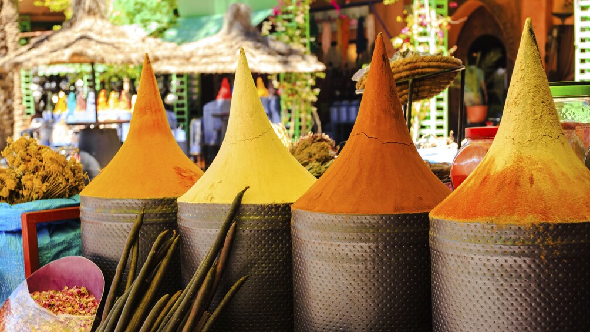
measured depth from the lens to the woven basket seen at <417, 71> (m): 4.1
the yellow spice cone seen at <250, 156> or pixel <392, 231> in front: pixel <392, 231>
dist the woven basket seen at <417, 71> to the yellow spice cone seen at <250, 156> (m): 1.3
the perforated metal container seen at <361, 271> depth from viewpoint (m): 2.6
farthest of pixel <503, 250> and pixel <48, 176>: pixel <48, 176>
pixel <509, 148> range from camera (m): 2.5
